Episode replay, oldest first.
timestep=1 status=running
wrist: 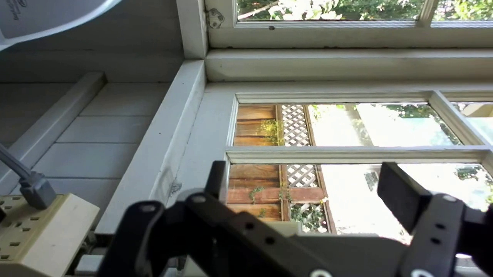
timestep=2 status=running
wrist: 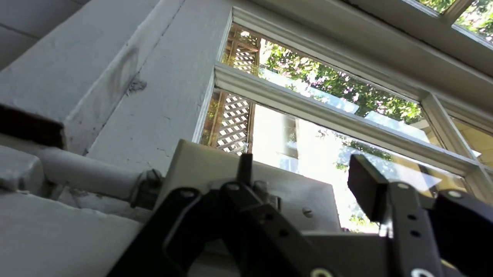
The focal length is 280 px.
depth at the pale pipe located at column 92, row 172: 155 mm.
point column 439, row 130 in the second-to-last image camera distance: 513 mm.
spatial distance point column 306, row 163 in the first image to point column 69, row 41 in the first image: 544 mm.
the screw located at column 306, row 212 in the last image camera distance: 171 mm.
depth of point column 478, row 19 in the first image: 605 mm.
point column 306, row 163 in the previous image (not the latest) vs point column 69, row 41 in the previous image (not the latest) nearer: Point column 306, row 163 in the previous image (not the latest).
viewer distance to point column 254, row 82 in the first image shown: 630 mm.
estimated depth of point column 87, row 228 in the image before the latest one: 296 mm.
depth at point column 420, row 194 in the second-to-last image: 125 mm.
